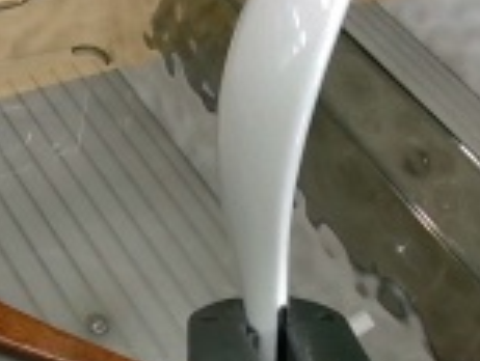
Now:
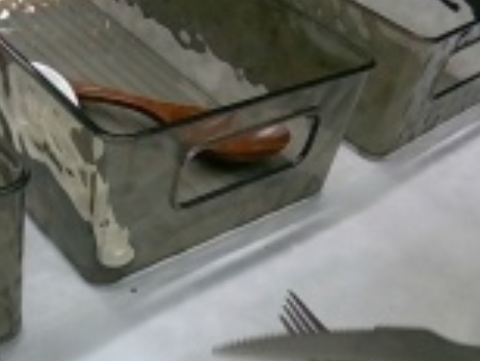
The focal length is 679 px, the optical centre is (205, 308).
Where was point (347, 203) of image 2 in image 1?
out of view
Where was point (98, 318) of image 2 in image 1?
out of view
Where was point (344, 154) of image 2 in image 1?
out of view
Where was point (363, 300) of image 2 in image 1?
out of view
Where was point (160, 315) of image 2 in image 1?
out of view
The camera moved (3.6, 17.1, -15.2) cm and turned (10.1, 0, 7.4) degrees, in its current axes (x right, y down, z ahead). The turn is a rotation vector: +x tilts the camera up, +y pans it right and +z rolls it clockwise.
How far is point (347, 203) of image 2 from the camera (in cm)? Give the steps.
Same point in image 1: out of view, so can't triangulate
Depth by eye ≈ 36.7 cm
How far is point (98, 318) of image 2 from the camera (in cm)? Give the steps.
Same point in image 1: out of view, so can't triangulate
Depth by eye ≈ 28.0 cm
